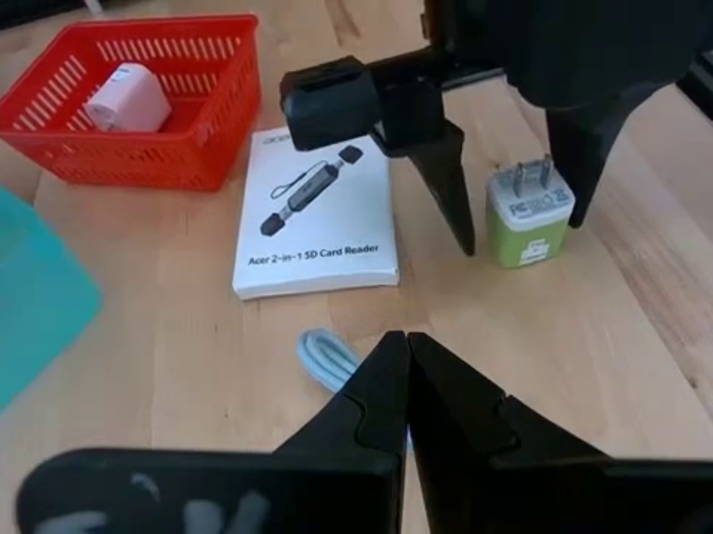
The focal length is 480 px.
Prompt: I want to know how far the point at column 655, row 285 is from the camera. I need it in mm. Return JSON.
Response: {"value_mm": 230}

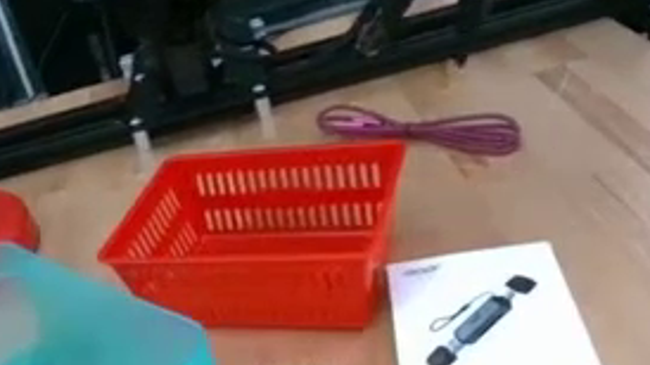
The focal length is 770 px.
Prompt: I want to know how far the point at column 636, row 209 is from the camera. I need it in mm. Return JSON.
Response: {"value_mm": 458}

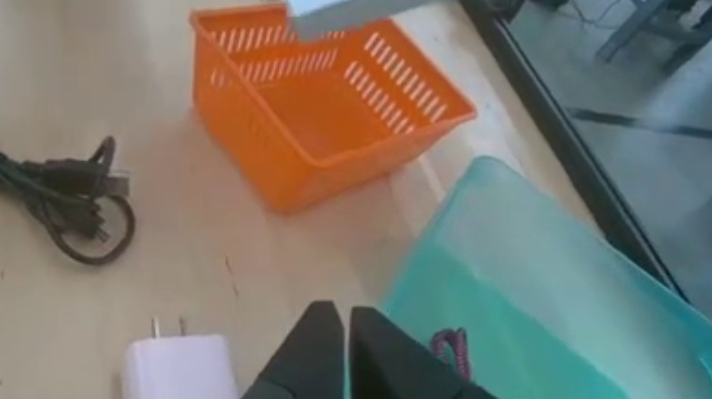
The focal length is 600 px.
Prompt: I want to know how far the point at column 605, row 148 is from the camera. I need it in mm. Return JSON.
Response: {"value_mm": 2763}

